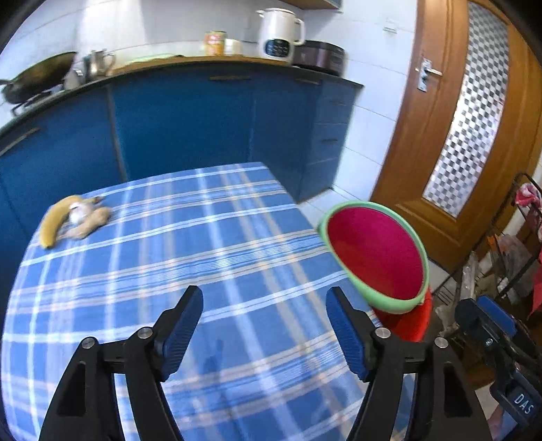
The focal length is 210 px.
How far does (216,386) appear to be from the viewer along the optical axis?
148 millimetres

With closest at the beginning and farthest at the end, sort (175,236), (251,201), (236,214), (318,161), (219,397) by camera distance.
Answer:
(219,397), (175,236), (236,214), (251,201), (318,161)

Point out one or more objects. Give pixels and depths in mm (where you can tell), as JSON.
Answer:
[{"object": "wok", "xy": [34, 78]}, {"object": "blue plaid table", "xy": [202, 259], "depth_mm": 262}, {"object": "wooden door", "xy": [473, 127]}, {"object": "crumpled scrap", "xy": [75, 219]}]

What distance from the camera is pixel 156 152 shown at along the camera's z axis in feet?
1.797

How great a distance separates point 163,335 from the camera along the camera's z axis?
0.222 ft

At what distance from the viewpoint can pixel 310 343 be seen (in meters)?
0.193

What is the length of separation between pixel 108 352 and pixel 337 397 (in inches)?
7.77

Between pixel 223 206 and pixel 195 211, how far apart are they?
48 millimetres

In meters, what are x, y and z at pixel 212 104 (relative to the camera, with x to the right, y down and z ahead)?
(-0.181, -0.365, 0.586)

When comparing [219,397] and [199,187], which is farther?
[199,187]

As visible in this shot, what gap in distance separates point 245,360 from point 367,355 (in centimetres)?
15.1

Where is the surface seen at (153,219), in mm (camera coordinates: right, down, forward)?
(-187, -3, 308)

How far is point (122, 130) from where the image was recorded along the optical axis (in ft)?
1.427

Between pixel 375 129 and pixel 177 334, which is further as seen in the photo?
pixel 375 129

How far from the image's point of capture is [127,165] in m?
0.502

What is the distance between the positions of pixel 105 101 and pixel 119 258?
0.424m

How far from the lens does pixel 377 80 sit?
3.085ft

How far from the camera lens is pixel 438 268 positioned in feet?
3.345
